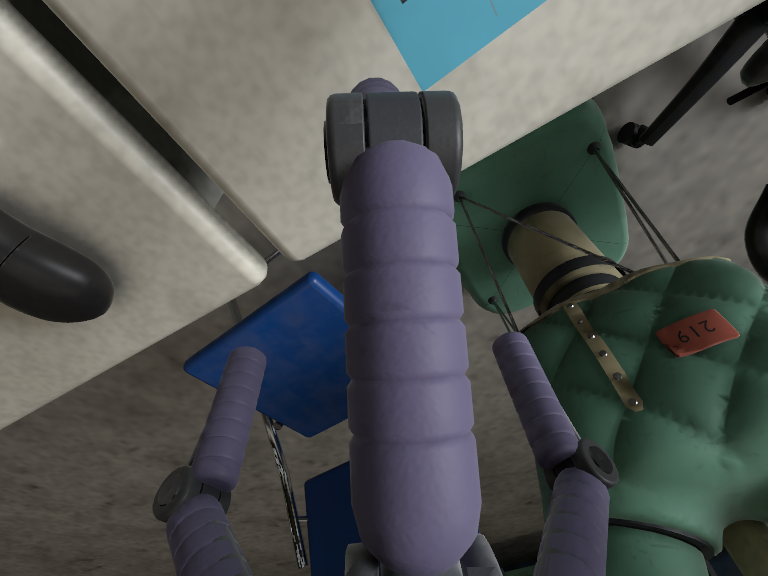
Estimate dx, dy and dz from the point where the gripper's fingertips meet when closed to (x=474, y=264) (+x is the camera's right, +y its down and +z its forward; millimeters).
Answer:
(233, -61, 857)

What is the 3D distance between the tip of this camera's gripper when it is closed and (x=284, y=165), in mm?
143

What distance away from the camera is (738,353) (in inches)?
16.17

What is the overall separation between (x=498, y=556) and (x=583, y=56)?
381.7cm

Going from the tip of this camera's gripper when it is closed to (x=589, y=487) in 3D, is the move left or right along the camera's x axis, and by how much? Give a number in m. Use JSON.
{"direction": "right", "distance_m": 0.056}

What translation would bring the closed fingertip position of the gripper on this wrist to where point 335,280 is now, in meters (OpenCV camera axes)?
(-0.154, -0.025, 1.110)

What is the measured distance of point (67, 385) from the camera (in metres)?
0.35

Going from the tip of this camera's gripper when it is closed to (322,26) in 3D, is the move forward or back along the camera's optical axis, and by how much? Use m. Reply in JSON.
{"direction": "forward", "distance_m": 0.063}

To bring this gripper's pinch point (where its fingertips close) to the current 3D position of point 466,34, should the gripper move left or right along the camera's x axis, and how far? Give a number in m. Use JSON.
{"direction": "right", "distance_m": 0.044}

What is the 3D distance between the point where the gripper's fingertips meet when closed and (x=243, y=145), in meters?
0.15

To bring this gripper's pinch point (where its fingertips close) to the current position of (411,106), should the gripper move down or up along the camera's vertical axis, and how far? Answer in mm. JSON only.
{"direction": "up", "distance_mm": 22}

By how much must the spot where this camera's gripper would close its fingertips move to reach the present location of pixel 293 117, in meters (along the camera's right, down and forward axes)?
(-0.050, -0.098, 0.089)

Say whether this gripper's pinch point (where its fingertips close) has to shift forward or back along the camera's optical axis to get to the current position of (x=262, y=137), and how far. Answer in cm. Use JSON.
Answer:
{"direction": "forward", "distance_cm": 9.5}

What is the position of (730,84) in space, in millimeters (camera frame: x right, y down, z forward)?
(846, -497, 942)

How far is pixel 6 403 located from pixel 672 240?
156.3 cm

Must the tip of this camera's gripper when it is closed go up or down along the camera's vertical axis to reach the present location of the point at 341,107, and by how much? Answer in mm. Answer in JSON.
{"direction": "up", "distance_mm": 21}

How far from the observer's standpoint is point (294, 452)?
6.223ft

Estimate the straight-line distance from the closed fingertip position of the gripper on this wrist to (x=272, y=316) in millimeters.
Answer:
603

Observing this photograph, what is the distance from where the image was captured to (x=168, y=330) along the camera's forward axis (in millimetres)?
319

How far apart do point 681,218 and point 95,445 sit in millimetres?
2464
